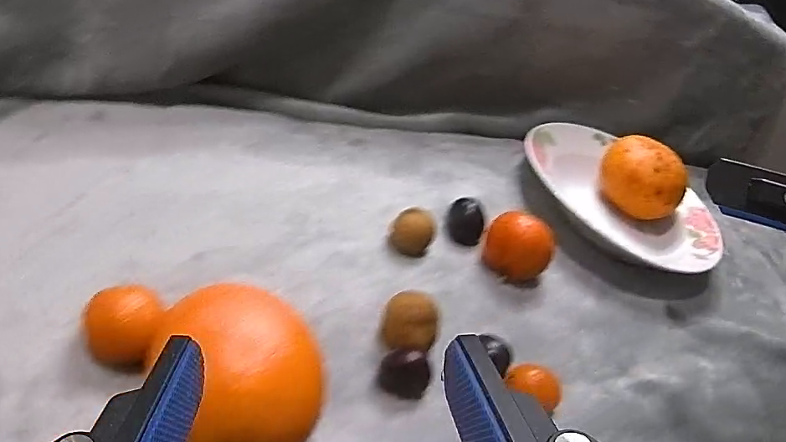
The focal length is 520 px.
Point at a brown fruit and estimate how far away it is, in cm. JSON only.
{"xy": [410, 319], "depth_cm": 22.3}
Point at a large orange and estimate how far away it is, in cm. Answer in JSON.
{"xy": [261, 402], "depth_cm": 14.9}
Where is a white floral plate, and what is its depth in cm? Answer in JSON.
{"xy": [564, 156], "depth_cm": 38.3}
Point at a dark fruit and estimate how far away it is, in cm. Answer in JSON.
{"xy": [406, 372], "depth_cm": 20.6}
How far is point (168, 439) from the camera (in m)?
0.09
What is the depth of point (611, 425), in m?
0.21
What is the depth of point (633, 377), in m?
0.23
